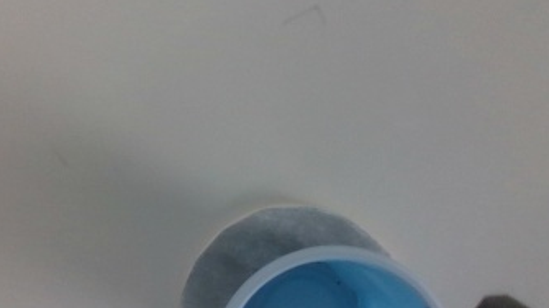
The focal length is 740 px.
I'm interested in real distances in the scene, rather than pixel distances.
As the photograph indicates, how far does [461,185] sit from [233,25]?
0.362ft

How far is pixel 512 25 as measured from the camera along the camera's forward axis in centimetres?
30.3

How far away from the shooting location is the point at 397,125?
29.8 centimetres

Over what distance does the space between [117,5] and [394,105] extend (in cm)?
11.6

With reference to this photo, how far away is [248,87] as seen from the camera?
29.2cm

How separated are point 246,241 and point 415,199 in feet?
0.228

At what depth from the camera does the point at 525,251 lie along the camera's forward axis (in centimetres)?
30.0

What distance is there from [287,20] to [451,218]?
0.102m

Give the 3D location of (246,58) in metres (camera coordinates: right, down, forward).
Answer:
(-0.011, -0.038, 0.292)

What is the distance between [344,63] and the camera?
0.297 m

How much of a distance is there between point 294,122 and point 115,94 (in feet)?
0.232

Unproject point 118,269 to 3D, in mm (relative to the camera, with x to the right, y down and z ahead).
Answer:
(-60, 45, 284)

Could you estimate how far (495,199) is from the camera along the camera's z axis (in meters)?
0.300

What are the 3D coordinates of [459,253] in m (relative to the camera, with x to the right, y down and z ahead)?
(0.073, 0.039, 0.297)

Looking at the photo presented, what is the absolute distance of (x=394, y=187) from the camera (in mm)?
296

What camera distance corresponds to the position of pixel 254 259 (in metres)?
0.281

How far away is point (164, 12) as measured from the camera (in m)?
0.289

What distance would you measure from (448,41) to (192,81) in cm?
10.3
